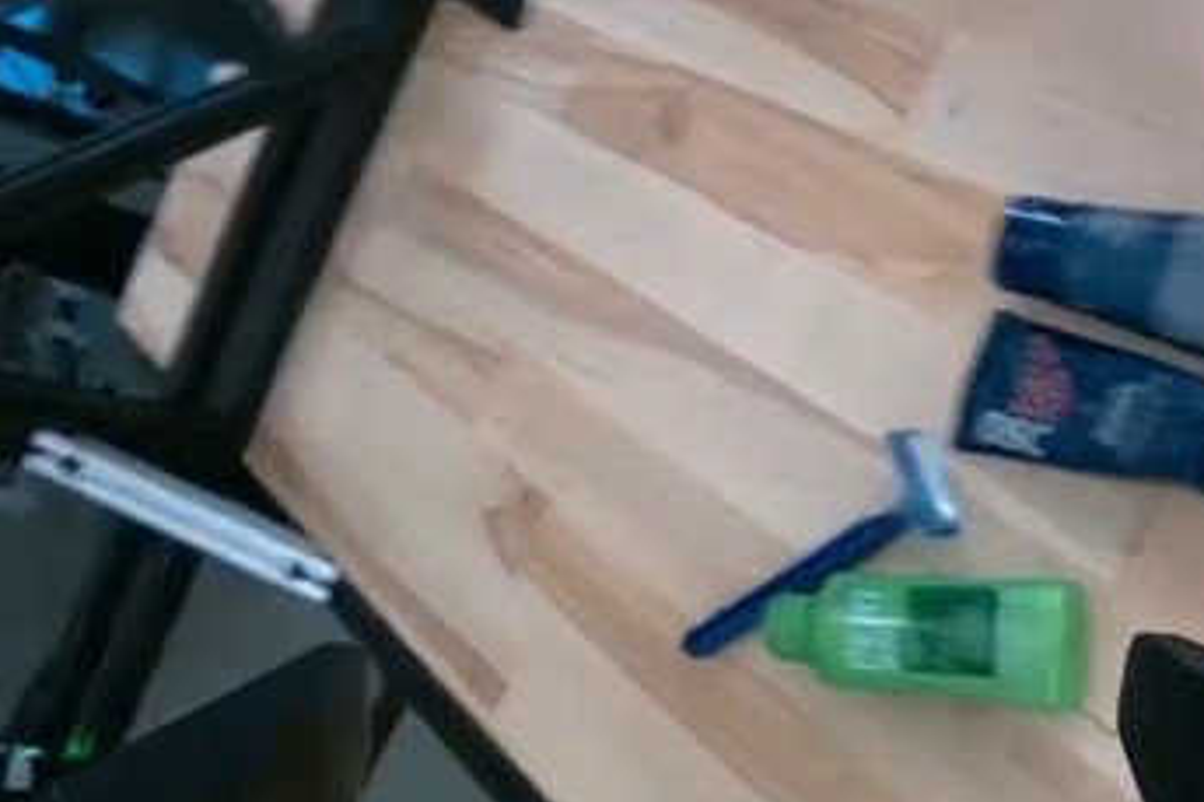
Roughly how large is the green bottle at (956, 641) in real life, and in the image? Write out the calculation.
Real span ~ 9.9 cm
Edge pixels: (764, 637), (1086, 645)
Span in the image = sqrt((1086 - 764)**2 + (645 - 637)**2) = 322 px
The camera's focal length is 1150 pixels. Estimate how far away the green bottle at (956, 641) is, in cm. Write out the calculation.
Depth = focal length * real span / span in the image = 1150 * 9.9 / 322 = 35.4 cm
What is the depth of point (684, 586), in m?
0.421
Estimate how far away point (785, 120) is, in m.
0.419
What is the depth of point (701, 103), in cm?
44.4
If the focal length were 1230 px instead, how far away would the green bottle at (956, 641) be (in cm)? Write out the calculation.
Depth = focal length * real span / span in the image = 1230 * 9.9 / 322 = 37.8 cm
